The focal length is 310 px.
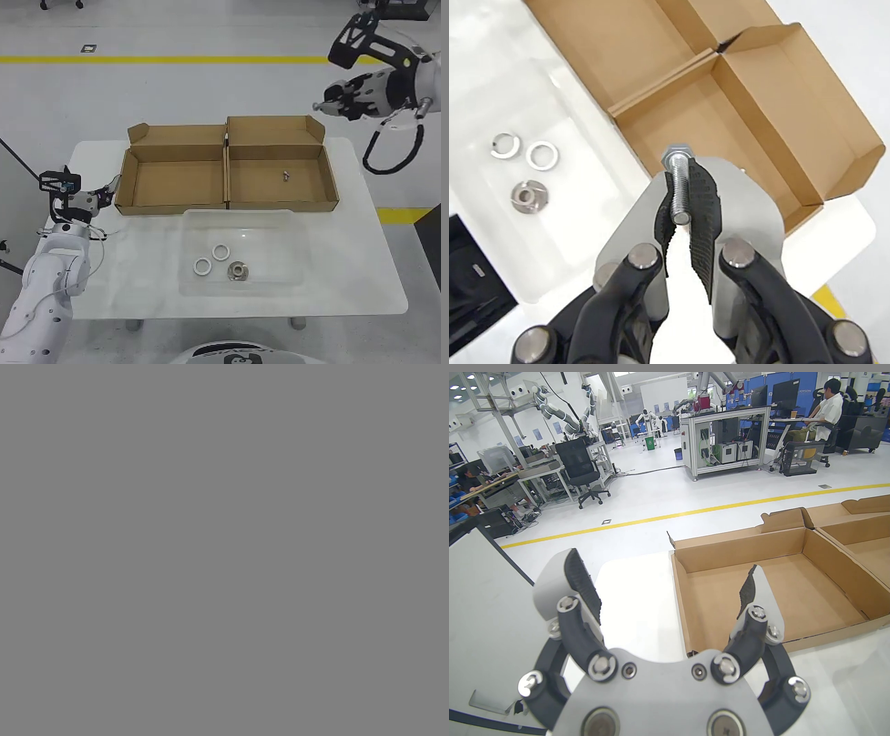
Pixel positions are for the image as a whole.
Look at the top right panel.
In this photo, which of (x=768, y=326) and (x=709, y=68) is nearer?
(x=768, y=326)

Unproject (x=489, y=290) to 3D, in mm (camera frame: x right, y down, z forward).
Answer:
(-504, 302, 925)

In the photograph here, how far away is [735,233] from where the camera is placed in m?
0.098

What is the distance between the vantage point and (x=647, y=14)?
0.590 meters

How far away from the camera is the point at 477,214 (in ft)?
1.776

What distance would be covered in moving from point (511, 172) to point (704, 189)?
0.516 meters

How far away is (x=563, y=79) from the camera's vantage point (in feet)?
1.868

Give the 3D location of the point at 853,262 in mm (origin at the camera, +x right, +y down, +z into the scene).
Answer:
(798, 357, 1279)

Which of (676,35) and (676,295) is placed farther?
(676,35)

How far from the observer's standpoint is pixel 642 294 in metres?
0.083

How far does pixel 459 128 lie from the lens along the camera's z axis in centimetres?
55.7

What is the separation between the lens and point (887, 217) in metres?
1.299

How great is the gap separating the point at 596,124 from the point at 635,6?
9.54 inches

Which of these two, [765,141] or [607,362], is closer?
[607,362]

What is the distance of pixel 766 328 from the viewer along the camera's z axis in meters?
0.074

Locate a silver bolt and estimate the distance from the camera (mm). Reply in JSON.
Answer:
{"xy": [678, 190], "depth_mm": 127}

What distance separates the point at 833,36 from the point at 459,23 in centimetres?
146.6

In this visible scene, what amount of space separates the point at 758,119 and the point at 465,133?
49.4 centimetres
